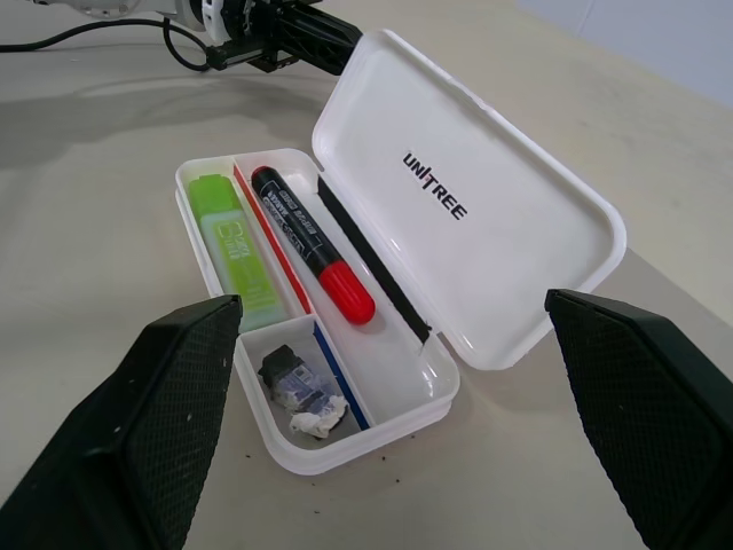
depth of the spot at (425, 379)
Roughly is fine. 8 in.
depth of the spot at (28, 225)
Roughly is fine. 10 in.
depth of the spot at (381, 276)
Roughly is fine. 10 in.
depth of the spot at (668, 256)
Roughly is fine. 12 in.
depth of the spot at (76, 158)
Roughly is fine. 12 in.
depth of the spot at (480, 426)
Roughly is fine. 8 in.
